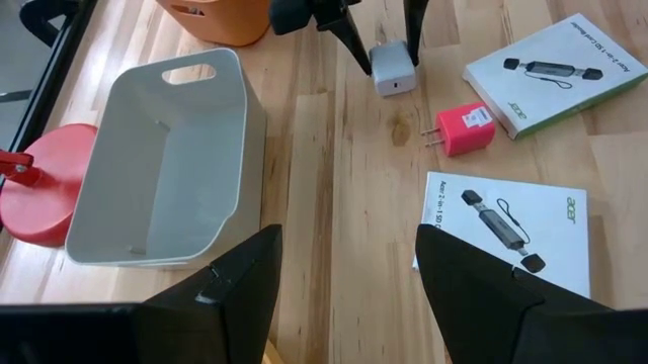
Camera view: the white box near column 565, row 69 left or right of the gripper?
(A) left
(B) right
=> (B)
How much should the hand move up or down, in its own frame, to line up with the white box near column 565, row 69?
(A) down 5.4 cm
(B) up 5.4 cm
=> (B)
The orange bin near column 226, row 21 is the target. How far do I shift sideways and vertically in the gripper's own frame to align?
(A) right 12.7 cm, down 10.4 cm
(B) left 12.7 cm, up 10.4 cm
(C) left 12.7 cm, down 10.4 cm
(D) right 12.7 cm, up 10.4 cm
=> (B)
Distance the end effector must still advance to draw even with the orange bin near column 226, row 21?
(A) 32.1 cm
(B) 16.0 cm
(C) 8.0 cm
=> (A)
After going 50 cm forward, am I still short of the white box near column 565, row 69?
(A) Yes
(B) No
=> (B)
